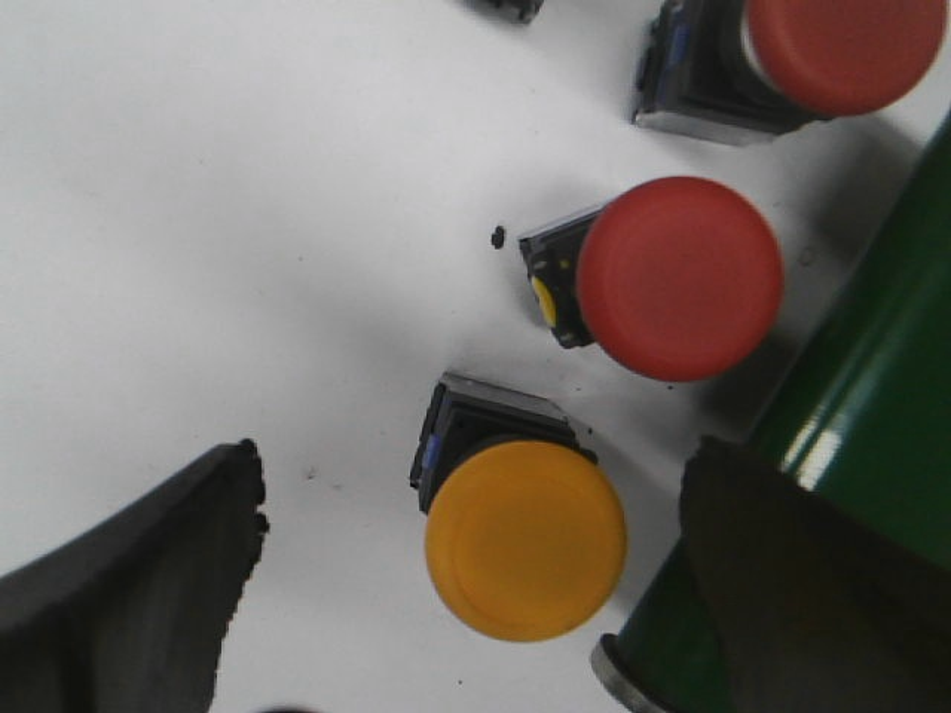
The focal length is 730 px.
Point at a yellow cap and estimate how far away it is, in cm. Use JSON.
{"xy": [526, 535], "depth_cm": 13.5}
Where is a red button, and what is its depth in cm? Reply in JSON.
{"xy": [678, 285], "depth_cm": 13.4}
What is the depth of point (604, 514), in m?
0.136
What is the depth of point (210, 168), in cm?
19.5
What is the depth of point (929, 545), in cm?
14.9
